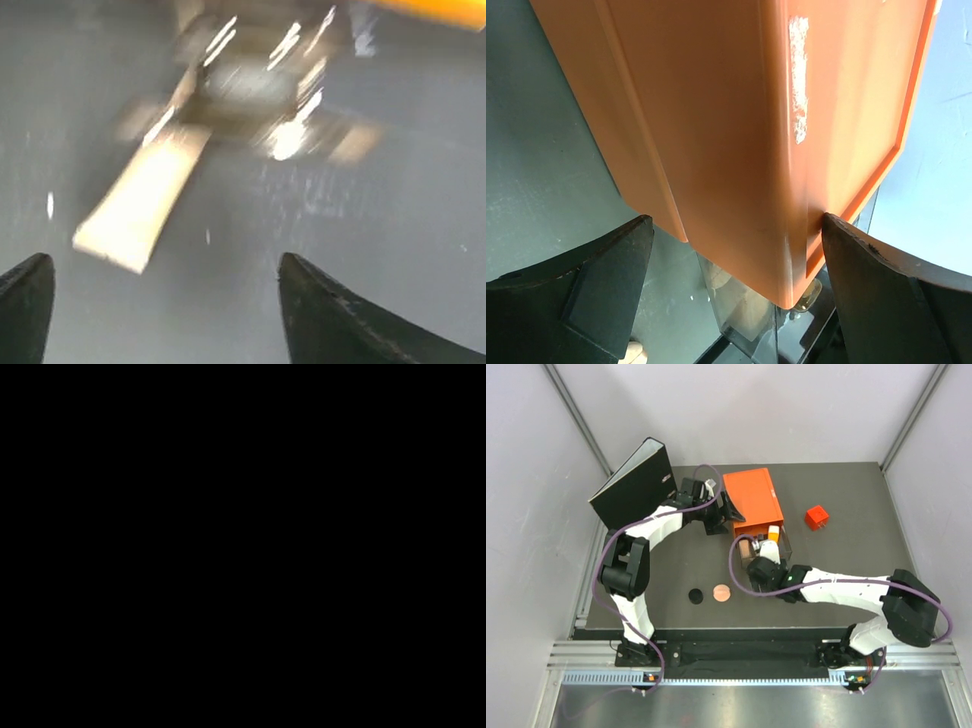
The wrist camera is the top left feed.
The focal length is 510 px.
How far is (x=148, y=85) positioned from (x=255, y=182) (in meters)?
0.055

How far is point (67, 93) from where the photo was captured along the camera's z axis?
0.599 feet

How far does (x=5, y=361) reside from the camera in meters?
0.097

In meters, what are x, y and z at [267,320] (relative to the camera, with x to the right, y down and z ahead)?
(0.010, 0.056, 0.208)

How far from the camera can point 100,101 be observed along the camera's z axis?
0.184 meters

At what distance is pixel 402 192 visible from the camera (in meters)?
0.205

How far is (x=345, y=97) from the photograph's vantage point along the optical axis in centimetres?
19.5

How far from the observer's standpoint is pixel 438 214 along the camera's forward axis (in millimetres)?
208

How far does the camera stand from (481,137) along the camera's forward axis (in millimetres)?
205

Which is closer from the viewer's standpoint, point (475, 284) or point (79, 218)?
point (79, 218)

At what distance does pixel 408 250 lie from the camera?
8.24 inches

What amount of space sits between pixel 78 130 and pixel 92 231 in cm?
3.9

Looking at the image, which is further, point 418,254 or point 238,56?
point 418,254

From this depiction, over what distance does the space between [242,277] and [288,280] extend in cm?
6.7

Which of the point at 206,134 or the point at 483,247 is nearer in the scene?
the point at 206,134

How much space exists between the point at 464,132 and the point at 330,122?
52 mm

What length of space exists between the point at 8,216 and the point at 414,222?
15.8cm

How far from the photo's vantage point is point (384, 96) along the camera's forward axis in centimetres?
19.7

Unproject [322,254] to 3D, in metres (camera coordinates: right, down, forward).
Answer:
(0.031, 0.029, 0.205)

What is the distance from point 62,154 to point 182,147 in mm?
45

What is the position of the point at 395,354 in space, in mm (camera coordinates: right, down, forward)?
(23, 27, 81)
